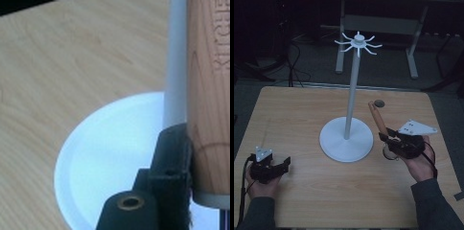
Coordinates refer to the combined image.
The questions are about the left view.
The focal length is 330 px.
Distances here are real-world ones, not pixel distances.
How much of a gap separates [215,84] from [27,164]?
0.275m

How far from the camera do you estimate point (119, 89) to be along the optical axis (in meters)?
0.413

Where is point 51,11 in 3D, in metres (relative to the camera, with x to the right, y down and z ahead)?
(-0.097, -0.168, 0.582)

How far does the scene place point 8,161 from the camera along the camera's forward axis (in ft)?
1.119

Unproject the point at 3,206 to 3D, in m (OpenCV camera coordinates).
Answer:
(-0.091, 0.078, 0.300)

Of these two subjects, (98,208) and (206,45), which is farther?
(98,208)

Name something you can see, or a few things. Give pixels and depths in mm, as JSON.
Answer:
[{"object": "handle", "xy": [229, 71], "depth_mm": 86}]

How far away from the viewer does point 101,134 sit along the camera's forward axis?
1.108ft

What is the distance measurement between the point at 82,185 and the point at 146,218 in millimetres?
234

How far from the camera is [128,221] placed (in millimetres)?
65

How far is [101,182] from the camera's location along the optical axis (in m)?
0.293

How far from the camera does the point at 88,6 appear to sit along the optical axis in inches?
23.20

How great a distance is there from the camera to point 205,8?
0.088 meters

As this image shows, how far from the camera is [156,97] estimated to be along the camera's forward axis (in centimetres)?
37.5

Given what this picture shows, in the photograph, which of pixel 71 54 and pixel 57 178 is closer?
pixel 57 178

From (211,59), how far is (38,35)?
468 mm

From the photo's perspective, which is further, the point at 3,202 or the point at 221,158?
the point at 3,202

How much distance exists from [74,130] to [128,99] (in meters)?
0.070
